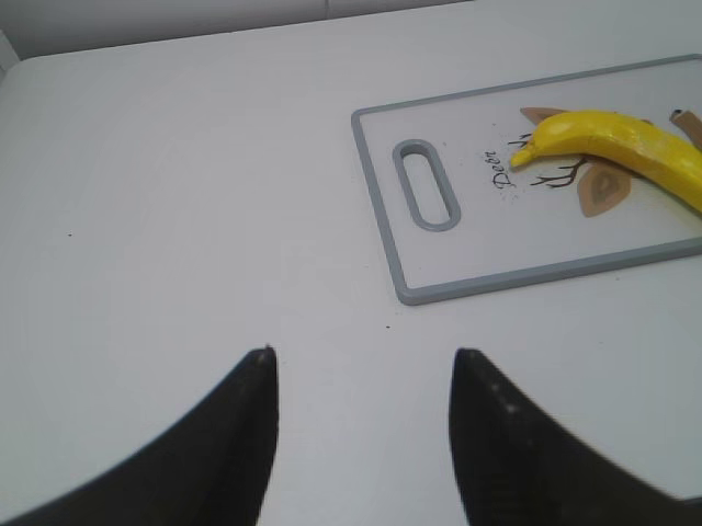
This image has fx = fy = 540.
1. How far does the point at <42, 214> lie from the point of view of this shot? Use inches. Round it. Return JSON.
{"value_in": 19}
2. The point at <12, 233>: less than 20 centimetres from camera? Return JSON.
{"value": false}
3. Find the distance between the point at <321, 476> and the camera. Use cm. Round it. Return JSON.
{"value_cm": 32}
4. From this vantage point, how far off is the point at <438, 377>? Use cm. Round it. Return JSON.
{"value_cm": 35}
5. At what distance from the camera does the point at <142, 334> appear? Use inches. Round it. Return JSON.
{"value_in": 15}
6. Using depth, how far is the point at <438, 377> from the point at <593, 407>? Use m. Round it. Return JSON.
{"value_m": 0.10}
